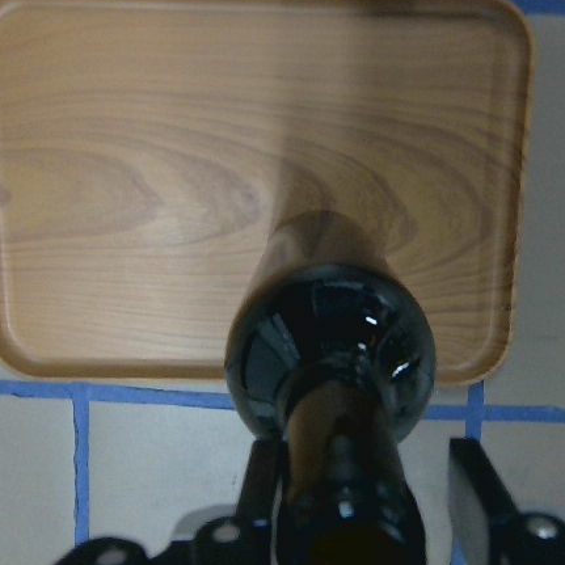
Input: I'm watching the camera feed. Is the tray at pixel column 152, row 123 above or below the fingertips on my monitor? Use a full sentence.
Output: In the camera image, the tray at pixel column 152, row 123 is above the fingertips.
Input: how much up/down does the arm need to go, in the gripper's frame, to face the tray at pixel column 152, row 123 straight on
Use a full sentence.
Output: To line the gripper up with the tray in its own frame, it must move 4.4 inches up.
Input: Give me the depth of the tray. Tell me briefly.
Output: The tray sits 13.4 inches from the camera.
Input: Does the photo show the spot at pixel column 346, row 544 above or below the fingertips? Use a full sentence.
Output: The spot at pixel column 346, row 544 appears below the fingertips in the photo.
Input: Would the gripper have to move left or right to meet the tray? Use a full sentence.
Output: To center on the tray, the arm must translate left.
